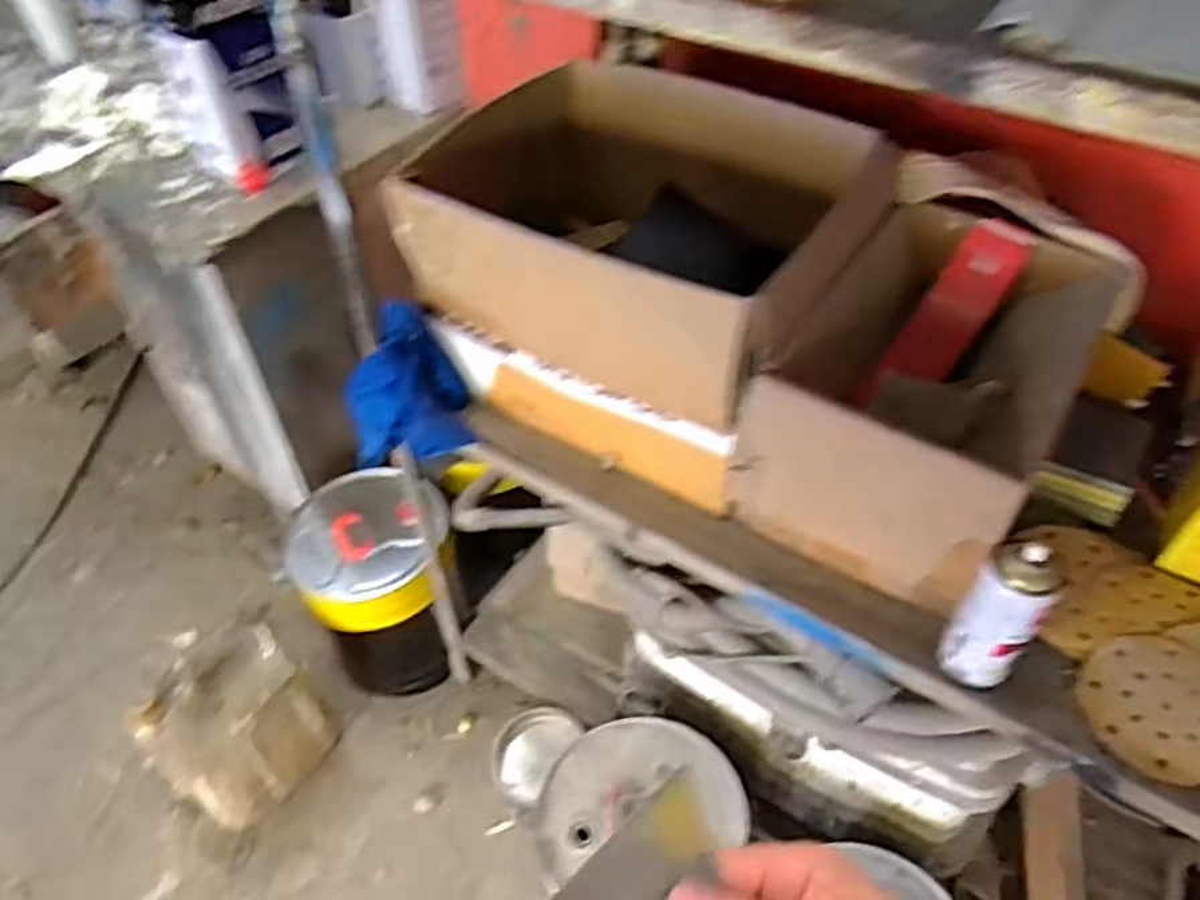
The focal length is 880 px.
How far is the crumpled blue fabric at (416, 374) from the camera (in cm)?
105.8
